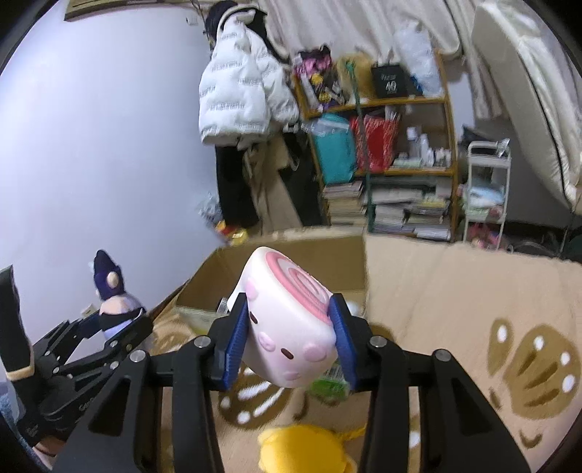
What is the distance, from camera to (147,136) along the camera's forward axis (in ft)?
3.027

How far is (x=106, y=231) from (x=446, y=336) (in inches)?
50.62

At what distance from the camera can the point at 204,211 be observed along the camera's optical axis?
1165mm

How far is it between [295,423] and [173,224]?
117.2 centimetres

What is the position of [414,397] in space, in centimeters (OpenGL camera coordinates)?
(14.2, -17.8, -18.1)

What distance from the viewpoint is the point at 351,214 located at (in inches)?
44.55

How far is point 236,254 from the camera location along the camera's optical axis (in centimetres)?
37.7

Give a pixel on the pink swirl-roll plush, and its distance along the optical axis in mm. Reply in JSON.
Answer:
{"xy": [291, 324], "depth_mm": 95}

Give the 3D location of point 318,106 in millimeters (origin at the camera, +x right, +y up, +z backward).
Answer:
(138, 643, -921)

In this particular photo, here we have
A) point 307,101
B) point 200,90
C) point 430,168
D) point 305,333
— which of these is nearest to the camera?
point 305,333

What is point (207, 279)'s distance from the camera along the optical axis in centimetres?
34.6

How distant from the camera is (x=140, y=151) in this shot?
35.97 inches

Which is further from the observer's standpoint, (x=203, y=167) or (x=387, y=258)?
(x=203, y=167)

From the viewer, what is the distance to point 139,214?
3.174 ft

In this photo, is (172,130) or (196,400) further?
(172,130)

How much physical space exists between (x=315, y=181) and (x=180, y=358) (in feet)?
3.997

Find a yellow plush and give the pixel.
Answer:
[306, 451]

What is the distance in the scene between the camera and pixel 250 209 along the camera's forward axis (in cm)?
116.5

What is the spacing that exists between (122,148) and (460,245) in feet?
4.541
